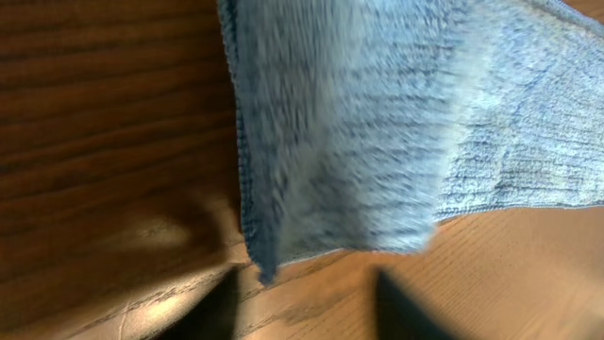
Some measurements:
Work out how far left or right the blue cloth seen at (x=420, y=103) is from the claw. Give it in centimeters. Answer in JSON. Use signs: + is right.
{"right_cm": 4.4}
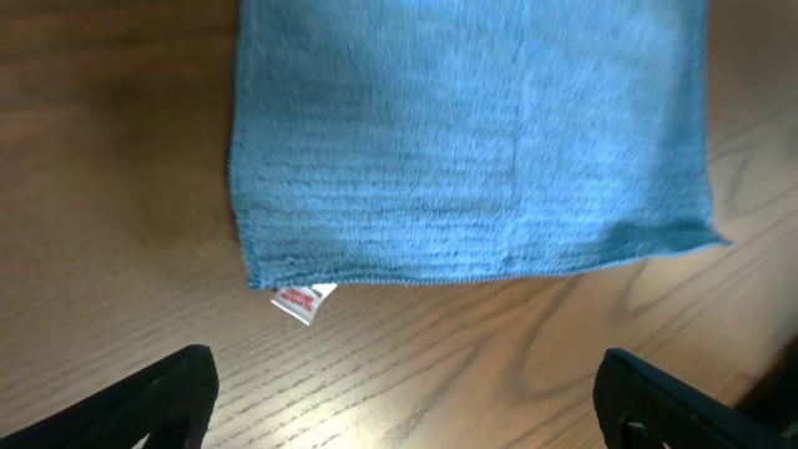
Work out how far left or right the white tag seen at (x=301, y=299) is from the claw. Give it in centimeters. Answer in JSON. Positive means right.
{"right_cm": -4.5}
